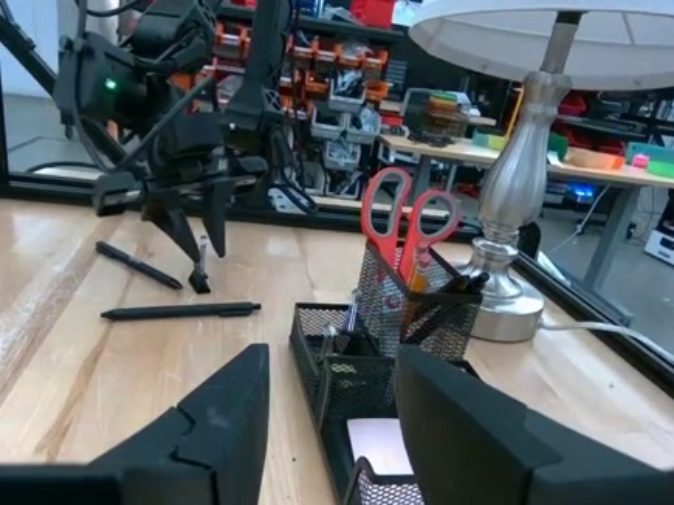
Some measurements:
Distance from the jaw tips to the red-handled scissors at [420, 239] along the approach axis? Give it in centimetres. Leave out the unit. 29.6
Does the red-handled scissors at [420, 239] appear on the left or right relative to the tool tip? right
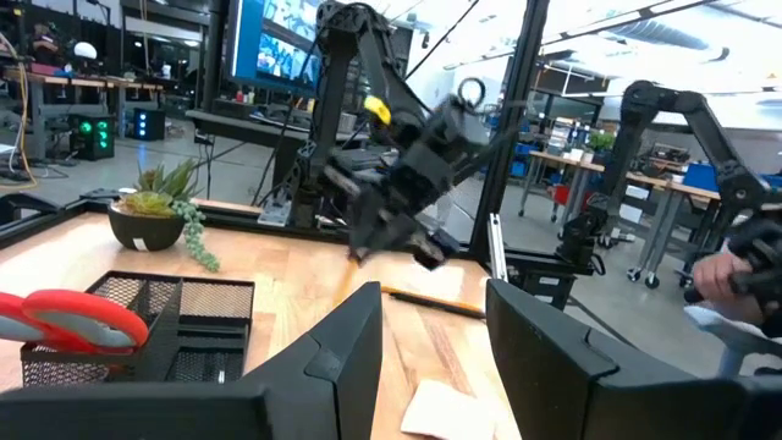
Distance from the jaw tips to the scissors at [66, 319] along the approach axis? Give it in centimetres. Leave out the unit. 7.4
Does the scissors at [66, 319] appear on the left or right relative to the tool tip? left
